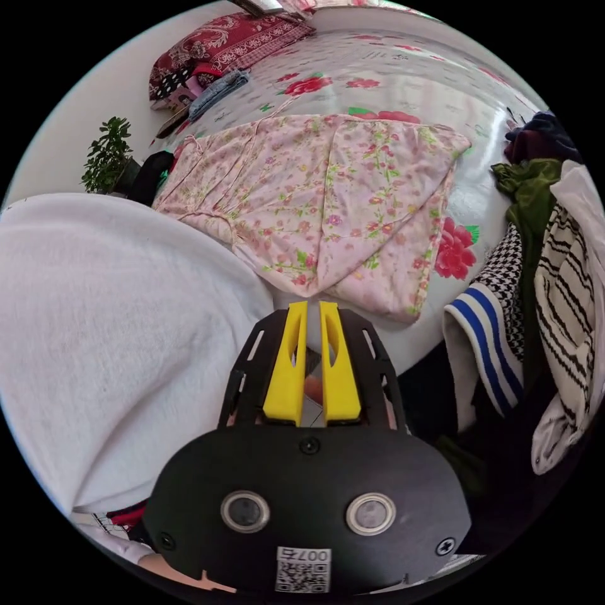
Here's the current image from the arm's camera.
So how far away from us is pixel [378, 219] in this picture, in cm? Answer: Approx. 19.6 cm
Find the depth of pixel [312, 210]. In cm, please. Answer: Approx. 23.1 cm
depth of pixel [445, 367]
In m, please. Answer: Approx. 0.164 m
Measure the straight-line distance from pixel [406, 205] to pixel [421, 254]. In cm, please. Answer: Approx. 7.0 cm
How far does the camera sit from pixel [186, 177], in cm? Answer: Approx. 38.7 cm
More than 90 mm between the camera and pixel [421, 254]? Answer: Yep
